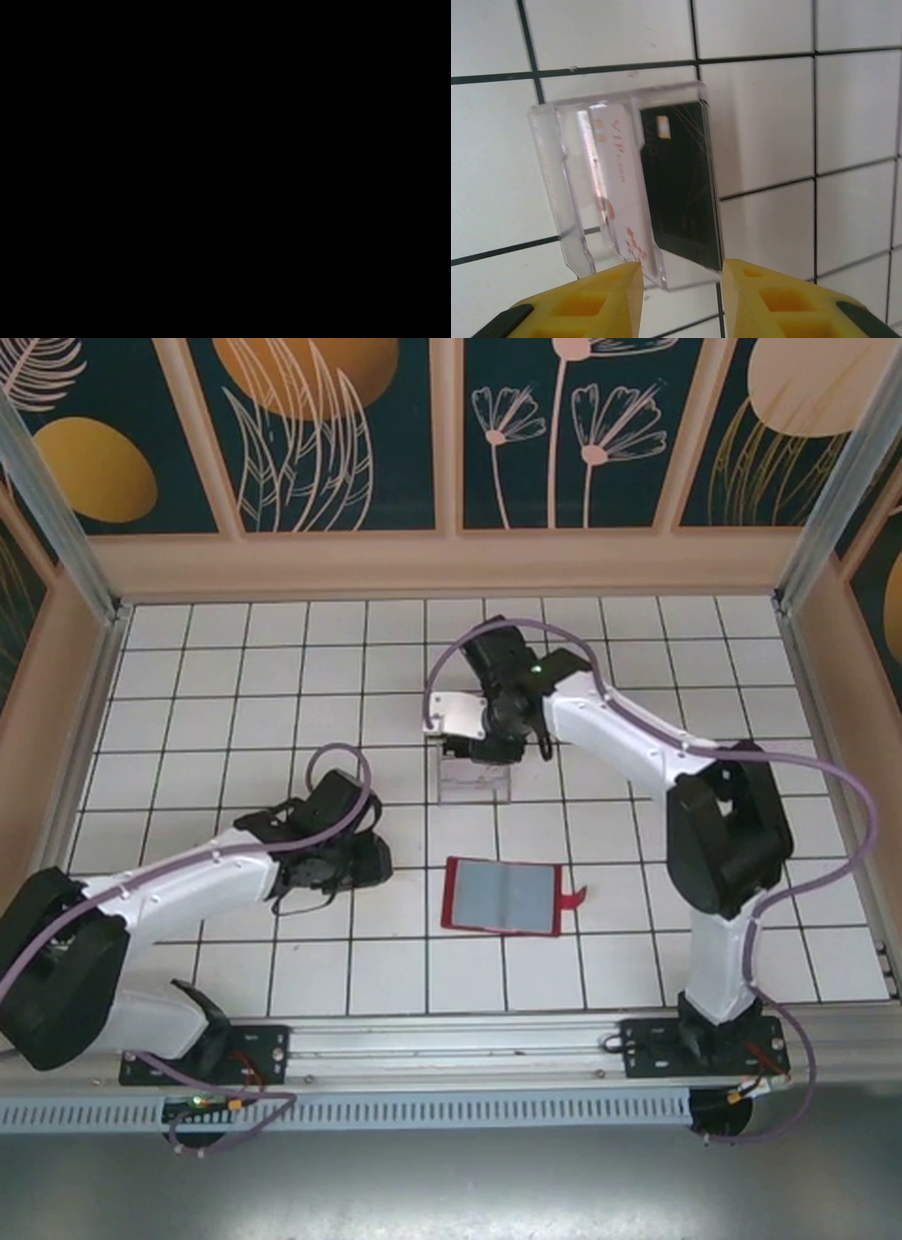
From the lens, the black card at [680, 191] is about 14.6 cm away.
The straight-line distance between the black card at [680, 191] and the pale card at [620, 191] is 3.1 cm.
A straight line from pixel [491, 109] to pixel [732, 182] would be 16.2 cm long.
Pixel [554, 65] is at a depth of 15.9 cm.
The pale card at [620, 191] sits 14.5 cm from the camera.
